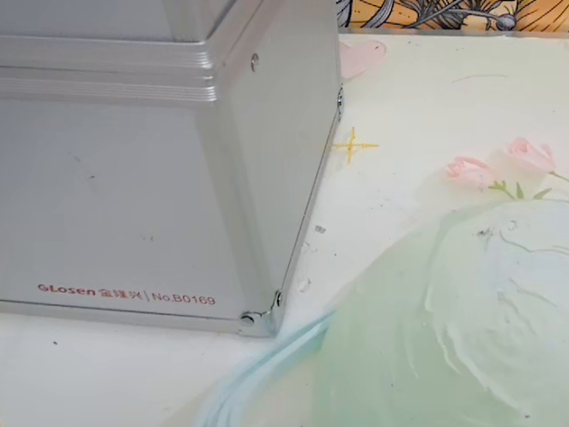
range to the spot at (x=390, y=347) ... 23.5cm
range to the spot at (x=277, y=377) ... 23.5cm
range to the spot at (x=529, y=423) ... 20.3cm
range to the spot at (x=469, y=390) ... 21.6cm
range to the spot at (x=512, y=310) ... 23.6cm
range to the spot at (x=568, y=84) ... 32.8cm
